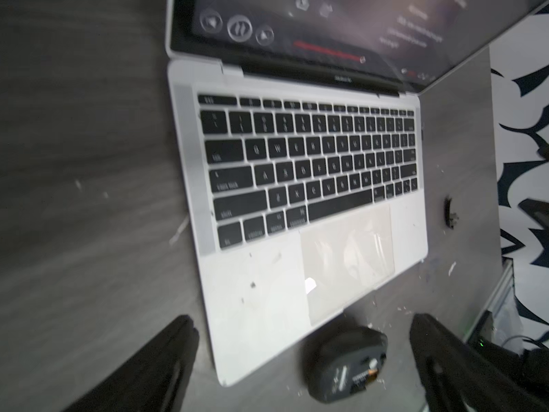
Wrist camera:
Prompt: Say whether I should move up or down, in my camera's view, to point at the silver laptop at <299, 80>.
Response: Up in the wrist-cam view.

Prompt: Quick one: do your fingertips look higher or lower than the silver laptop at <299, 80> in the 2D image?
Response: The fingertips are lower in the 2D image.

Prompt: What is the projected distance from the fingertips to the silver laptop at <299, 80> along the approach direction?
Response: 0.155 m forward.

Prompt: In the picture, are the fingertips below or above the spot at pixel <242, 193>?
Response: The fingertips appear below the spot at pixel <242, 193> in the picture.

